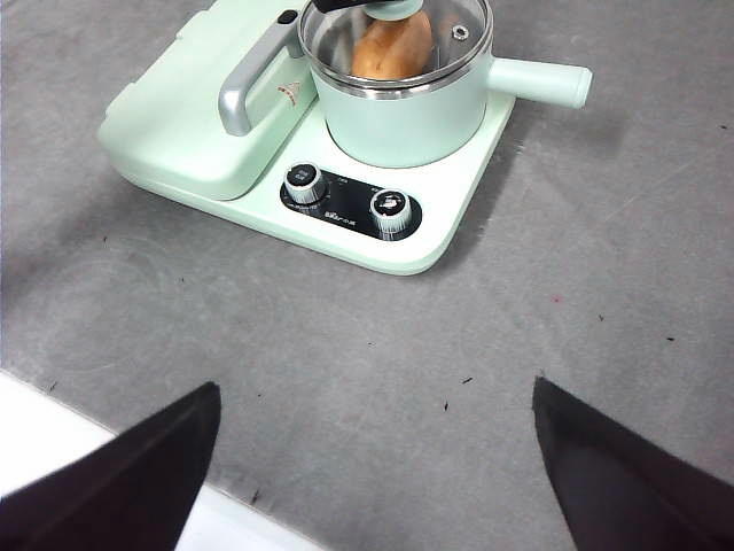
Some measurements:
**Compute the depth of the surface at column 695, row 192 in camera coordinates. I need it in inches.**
I'd estimate 19 in.

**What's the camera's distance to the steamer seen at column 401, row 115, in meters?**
Around 0.41 m.

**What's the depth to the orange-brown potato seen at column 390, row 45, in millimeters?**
Close to 427 mm.

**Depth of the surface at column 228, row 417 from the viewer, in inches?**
It's about 17 in away.

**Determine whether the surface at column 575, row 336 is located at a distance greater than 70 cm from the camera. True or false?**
False

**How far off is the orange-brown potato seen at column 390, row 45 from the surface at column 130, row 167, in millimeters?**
roughly 267 mm

